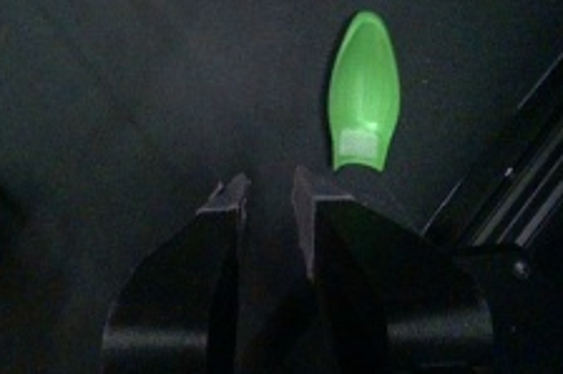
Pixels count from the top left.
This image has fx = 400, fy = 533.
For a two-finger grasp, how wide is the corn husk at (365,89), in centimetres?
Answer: Approx. 3.4 centimetres.
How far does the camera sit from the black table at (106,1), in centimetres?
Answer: Approx. 17.9 centimetres.
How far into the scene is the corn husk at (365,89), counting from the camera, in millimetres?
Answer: Approx. 183 millimetres.
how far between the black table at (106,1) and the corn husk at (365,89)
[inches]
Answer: Approx. 4.8 inches.
